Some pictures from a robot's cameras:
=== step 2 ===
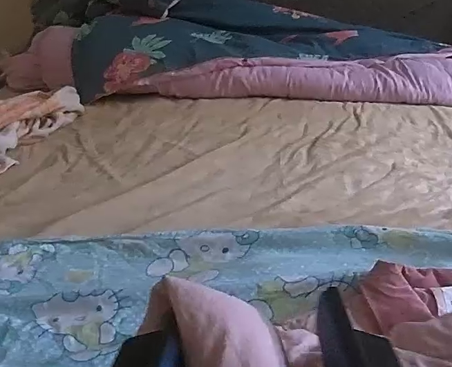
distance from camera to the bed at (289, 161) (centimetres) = 73.4
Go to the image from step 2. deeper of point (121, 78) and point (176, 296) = point (121, 78)
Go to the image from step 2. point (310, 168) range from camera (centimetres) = 70.4
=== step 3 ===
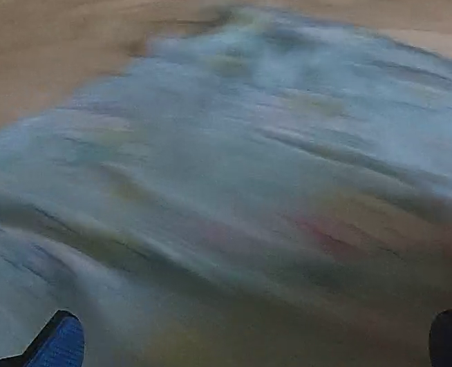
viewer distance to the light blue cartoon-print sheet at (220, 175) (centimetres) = 29.7
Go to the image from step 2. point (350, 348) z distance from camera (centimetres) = 8.6
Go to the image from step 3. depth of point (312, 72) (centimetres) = 43.1
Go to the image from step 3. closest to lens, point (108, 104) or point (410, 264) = point (410, 264)
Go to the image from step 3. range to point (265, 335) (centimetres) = 19.4
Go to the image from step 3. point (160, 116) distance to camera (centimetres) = 35.2
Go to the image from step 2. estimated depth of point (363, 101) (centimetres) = 106.5
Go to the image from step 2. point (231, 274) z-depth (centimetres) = 43.9
